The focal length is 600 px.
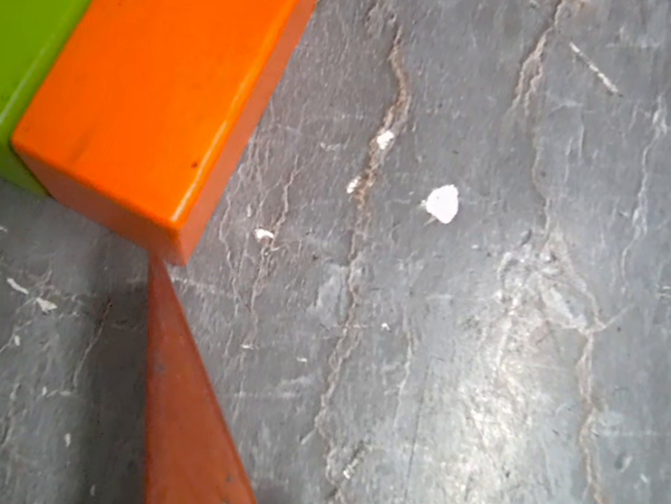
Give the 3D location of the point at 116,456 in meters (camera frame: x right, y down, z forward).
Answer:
(-0.040, 0.035, 0.104)

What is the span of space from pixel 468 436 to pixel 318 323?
0.034 meters

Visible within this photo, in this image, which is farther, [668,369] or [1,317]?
[668,369]

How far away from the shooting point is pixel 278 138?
0.122 m

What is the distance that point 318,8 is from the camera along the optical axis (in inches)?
5.14

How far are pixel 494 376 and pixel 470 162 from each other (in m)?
0.040

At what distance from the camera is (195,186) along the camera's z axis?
88 millimetres

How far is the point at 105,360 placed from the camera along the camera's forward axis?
0.106m

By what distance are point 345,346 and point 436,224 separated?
30 mm

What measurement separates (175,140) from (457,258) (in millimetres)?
63

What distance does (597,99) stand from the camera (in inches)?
5.52

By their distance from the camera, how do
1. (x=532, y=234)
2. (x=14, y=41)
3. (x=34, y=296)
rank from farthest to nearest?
(x=532, y=234) > (x=34, y=296) > (x=14, y=41)

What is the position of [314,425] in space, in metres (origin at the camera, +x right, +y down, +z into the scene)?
(-0.005, 0.030, 0.113)

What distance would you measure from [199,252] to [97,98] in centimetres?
3.7

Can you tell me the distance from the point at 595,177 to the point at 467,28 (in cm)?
4.0

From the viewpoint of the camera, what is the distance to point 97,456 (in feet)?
0.338

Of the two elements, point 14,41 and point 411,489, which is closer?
point 14,41

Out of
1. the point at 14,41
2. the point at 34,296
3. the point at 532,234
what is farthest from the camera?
the point at 532,234

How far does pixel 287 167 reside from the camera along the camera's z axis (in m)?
0.122

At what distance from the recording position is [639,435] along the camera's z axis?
12.7cm

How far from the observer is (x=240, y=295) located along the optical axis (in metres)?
0.114

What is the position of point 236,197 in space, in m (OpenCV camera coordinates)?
(-0.020, -0.010, 0.118)
